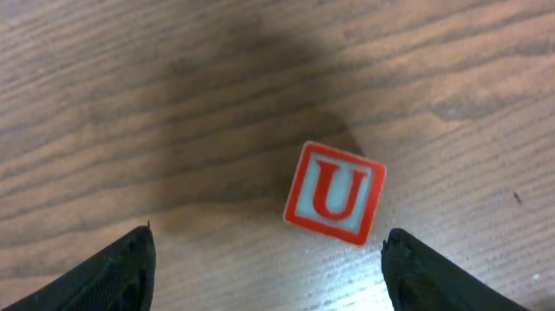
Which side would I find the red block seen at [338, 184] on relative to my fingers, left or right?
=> right
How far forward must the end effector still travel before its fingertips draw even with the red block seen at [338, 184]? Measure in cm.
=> approx. 2.5 cm
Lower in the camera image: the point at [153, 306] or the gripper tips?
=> the point at [153, 306]
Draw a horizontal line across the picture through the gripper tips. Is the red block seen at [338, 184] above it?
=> yes
